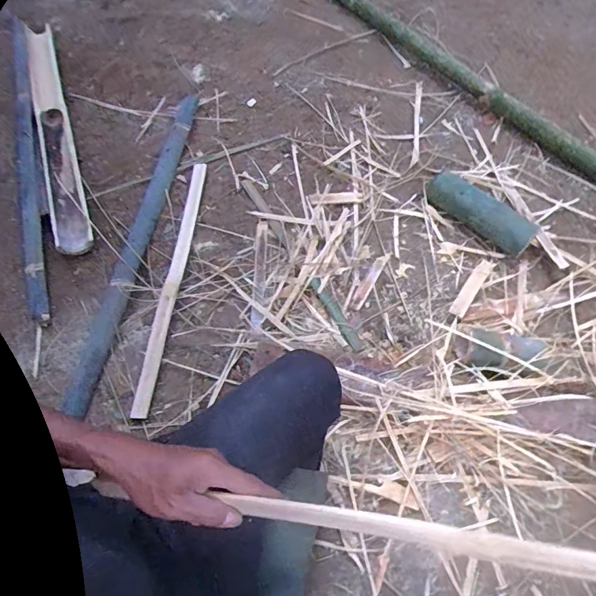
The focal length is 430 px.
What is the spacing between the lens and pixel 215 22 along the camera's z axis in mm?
1478

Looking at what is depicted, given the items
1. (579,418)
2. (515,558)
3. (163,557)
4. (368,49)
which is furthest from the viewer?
(368,49)

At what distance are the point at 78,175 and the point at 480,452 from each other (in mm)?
1127

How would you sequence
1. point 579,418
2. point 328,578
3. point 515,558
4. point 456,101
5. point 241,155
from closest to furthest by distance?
point 515,558 < point 328,578 < point 579,418 < point 241,155 < point 456,101

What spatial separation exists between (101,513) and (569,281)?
0.988m

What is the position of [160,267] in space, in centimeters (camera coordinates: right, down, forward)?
(-30.5, -6.7, 96.1)

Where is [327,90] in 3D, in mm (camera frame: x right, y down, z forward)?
(85, -600, 1255)

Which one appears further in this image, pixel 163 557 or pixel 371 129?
pixel 371 129

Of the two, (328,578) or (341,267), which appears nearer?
(328,578)

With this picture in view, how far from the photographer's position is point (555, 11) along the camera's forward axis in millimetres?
1544

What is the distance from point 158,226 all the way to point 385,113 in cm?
71.7

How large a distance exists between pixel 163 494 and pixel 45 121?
115.1cm

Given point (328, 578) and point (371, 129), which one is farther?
point (371, 129)

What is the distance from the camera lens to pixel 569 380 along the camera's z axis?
33.03 inches

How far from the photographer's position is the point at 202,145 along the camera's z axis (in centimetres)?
113.3

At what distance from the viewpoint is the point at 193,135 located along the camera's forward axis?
46.02 inches

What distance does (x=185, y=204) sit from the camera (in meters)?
1.005

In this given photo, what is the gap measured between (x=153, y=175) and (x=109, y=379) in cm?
51.7

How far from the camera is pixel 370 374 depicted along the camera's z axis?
2.695 feet

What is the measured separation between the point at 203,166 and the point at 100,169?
0.272 meters

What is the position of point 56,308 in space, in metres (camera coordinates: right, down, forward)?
(-0.508, 0.022, 0.913)

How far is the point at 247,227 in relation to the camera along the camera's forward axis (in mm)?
992

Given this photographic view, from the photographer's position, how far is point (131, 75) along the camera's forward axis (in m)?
1.306
